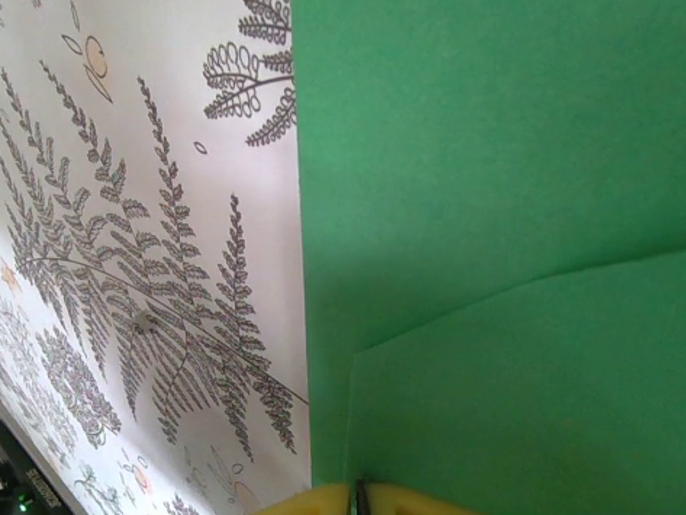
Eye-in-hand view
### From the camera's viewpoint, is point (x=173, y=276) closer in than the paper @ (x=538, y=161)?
No.

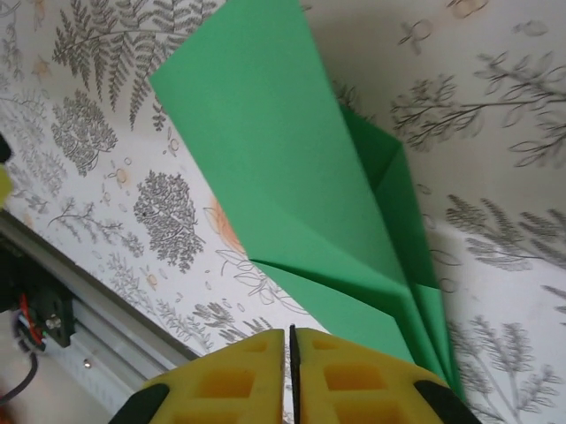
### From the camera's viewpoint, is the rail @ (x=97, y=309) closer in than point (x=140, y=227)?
No.

